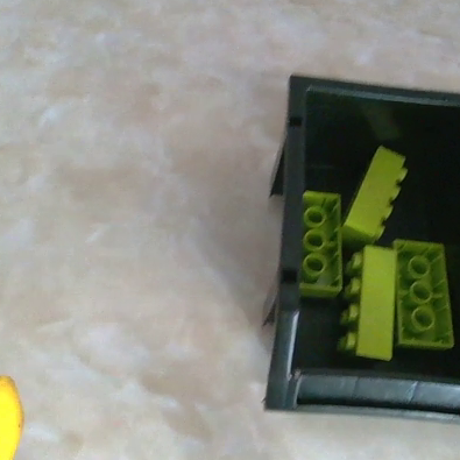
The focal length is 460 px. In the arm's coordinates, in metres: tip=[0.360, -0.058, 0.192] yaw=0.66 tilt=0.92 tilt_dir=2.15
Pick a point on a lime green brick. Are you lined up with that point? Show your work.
Lime green brick: pixel (367, 319)
Where the gripper would land if lowered straight down: (212, 441)
Offset right in the image ≈ 0.081 m
Offset up in the image ≈ 0.061 m
Image right, in the arm's axes = (cos(yaw), sin(yaw)) = (cos(0.66), sin(0.66)) = (0.790, 0.613)
Image up, in the arm's axes = (-sin(yaw), cos(yaw)) = (-0.613, 0.790)
Move = offset right * image right + offset up * image up = 0.081 * (0.790, 0.613) + 0.061 * (-0.613, 0.790) = (0.027, 0.098) m
New position = tip + move = (0.360, -0.058) + (0.027, 0.098) = (0.387, 0.040) m
Length of the move = sqrt(0.027^2 + 0.098^2) = 0.102 m
Lined up (within 0.02 m)? 0.102 >= 0.02, so no
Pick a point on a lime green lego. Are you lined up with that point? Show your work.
Lime green lego: pixel (370, 209)
Where the gripper would land if lowered straight down: (212, 441)
Offset right in the image ≈ 0.090 m
Offset up in the image ≈ 0.130 m
Image right, in the arm's axes = (cos(yaw), sin(yaw)) = (cos(0.66), sin(0.66)) = (0.790, 0.613)
Image up, in the arm's axes = (-sin(yaw), cos(yaw)) = (-0.613, 0.790)
Move = offset right * image right + offset up * image up = 0.090 * (0.790, 0.613) + 0.130 * (-0.613, 0.790) = (-0.009, 0.158) m
New position = tip + move = (0.360, -0.058) + (-0.009, 0.158) = (0.351, 0.100) m
Length of the move = sqrt((-0.009)^2 + 0.158^2) = 0.158 m
Lined up (within 0.02 m)? 0.158 >= 0.02, so no
